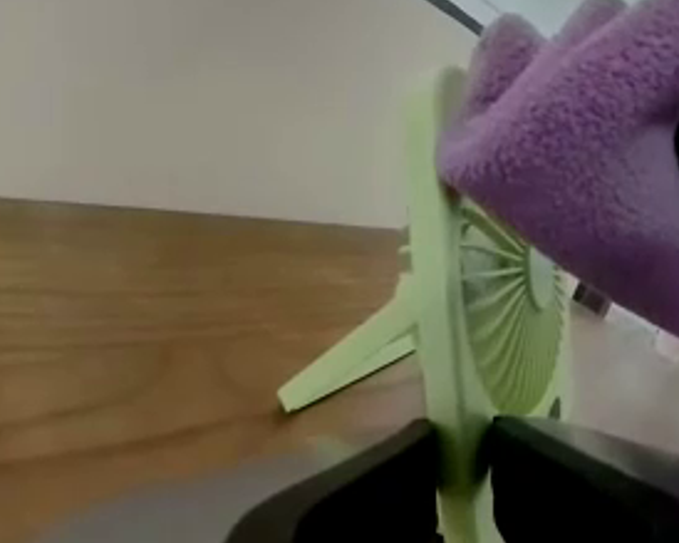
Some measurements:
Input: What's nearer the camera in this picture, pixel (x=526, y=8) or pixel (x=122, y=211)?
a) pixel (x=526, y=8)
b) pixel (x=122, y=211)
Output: b)
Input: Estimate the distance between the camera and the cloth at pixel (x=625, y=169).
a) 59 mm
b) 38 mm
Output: a)
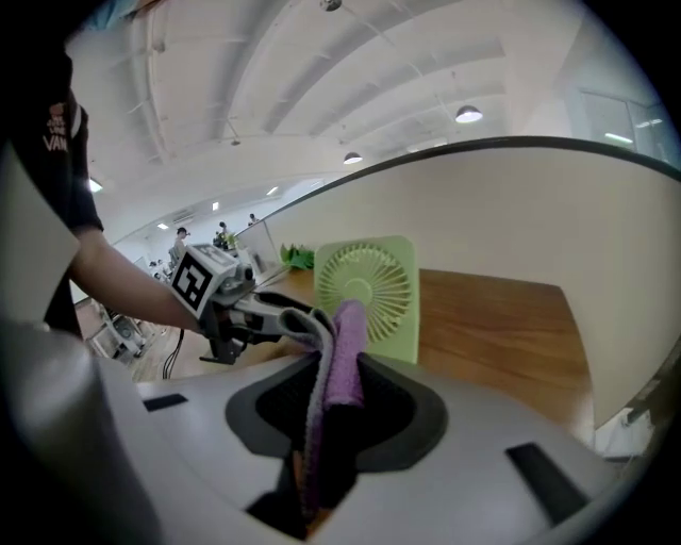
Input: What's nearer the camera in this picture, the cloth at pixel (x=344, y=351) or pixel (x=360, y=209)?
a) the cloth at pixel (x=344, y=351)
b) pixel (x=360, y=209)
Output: a)
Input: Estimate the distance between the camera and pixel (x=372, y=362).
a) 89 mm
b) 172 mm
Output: a)
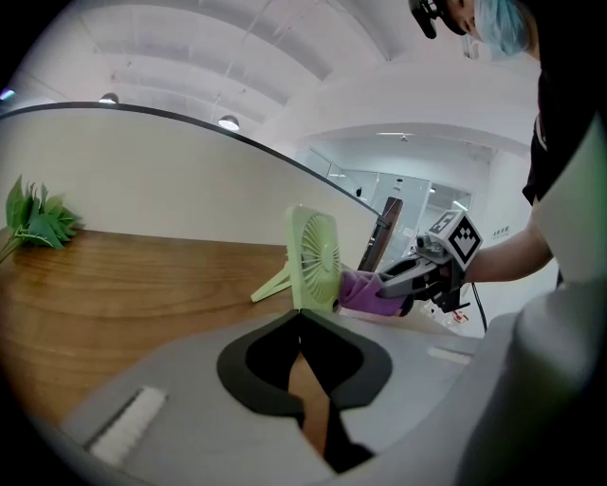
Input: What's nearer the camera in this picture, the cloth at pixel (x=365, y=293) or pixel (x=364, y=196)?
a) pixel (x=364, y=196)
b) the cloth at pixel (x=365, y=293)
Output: b)
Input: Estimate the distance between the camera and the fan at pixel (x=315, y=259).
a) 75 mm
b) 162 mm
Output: b)
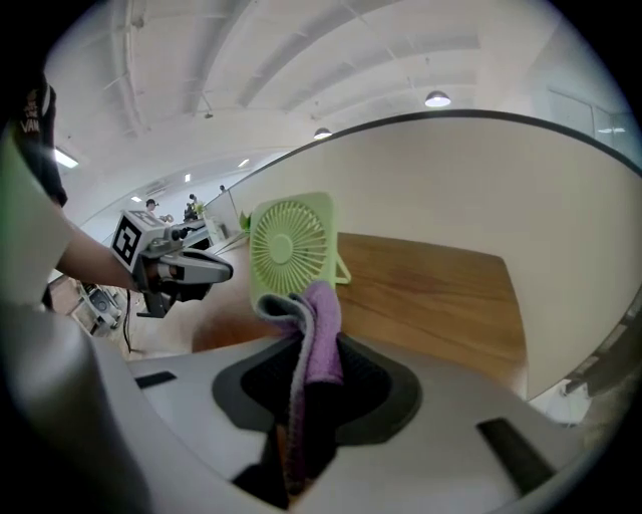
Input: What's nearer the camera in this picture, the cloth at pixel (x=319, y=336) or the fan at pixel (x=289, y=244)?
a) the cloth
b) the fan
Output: a)
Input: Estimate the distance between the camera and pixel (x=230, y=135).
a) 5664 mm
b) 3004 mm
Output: b)
